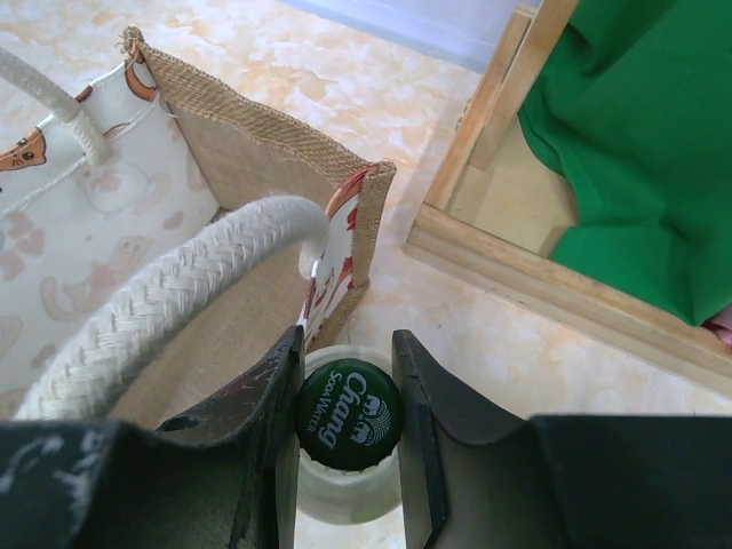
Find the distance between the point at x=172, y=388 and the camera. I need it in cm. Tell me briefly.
The camera is separated from the point at x=172, y=388 by 28.6 cm.
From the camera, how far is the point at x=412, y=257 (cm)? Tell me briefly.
The range from the camera to the point at x=412, y=257 is 34.0 cm.
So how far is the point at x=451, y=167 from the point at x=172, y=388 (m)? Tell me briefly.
The distance from the point at x=451, y=167 to the point at x=172, y=388 is 0.236 m.
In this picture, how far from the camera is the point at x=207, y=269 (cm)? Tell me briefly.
The point at x=207, y=269 has a depth from the camera of 7.3 cm.
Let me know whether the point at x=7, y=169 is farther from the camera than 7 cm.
Yes
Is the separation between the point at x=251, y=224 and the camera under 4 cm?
No
